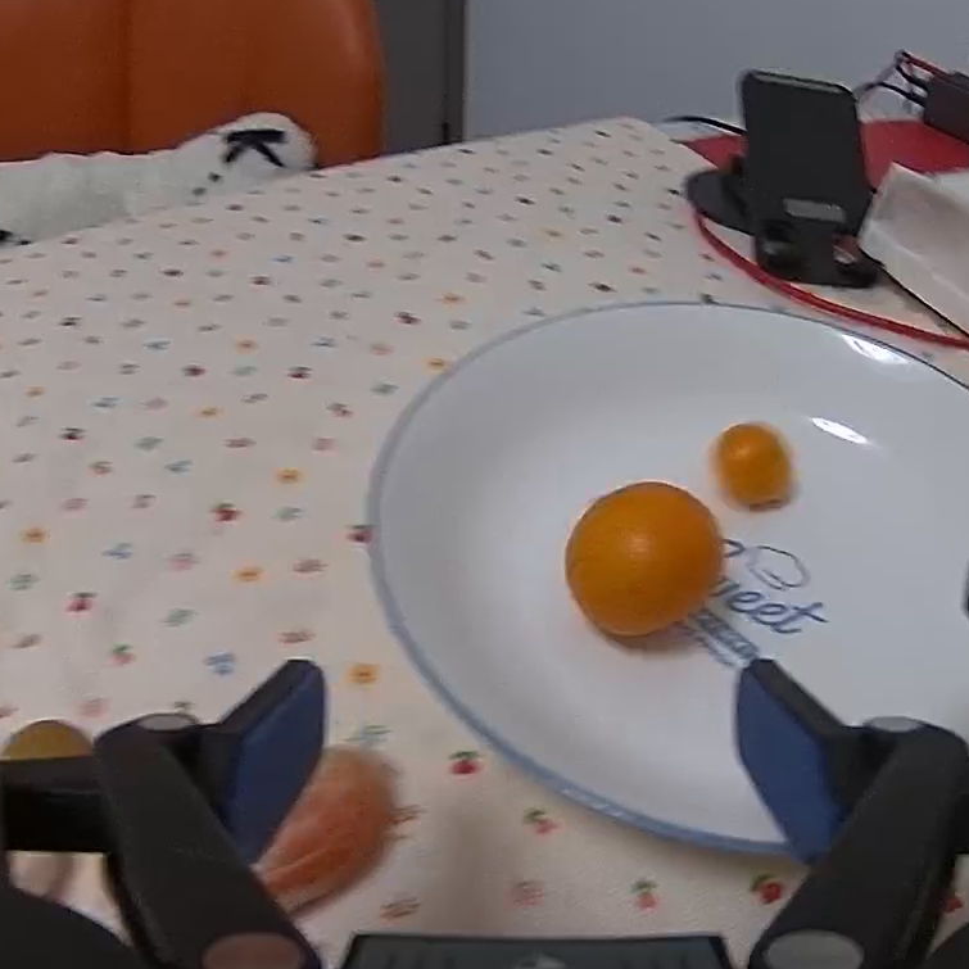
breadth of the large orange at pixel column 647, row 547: 1.6 in.
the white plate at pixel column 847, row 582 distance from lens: 10.7 in.
